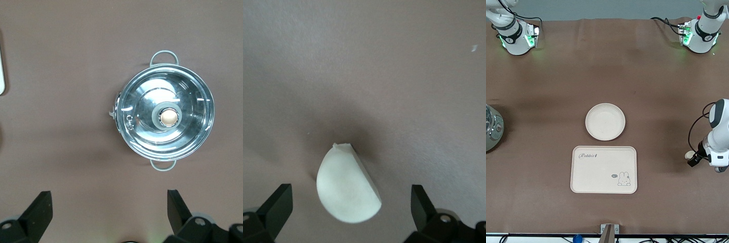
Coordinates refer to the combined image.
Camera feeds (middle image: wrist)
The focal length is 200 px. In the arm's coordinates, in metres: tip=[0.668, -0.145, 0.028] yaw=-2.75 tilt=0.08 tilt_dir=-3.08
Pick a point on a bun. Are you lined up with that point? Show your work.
Bun: pixel (347, 184)
Where the gripper would land: (351, 195)
Gap right in the image ≈ -0.003 m
Gap up in the image ≈ 0.009 m
Image right, in the arm's axes = (cos(yaw), sin(yaw)) = (cos(-2.75), sin(-2.75)) = (-0.924, -0.382)
Image up, in the arm's axes = (-sin(yaw), cos(yaw)) = (0.382, -0.924)
Move = gap right × image right + gap up × image up = -0.003 × (-0.924, -0.382) + 0.009 × (0.382, -0.924) = (0.006, -0.007) m
New position = tip + move = (0.668, -0.145) + (0.006, -0.007) = (0.674, -0.152) m
Distance to move = √(0.006² + (-0.007)²) = 0.009 m
Lined up (within 0.02 m)? 0.009 < 0.02, so yes
